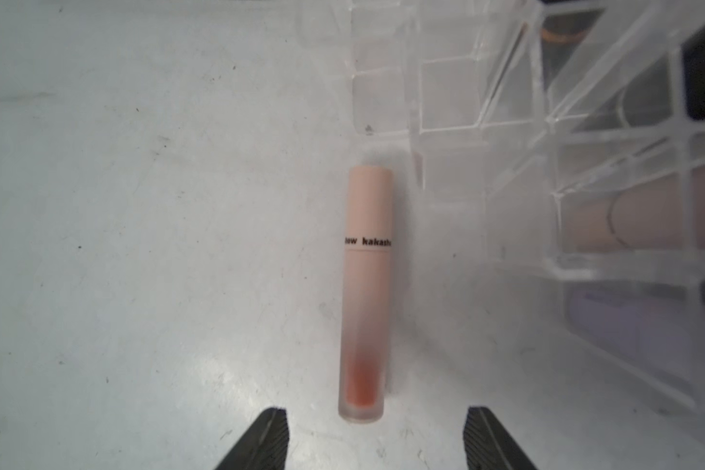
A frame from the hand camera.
How wide is the slim pink tube at (x=367, y=243), so I know how far to open the claw?
(1) 7 centimeters
(2) 2 centimeters
(3) 4 centimeters
(2) 2 centimeters
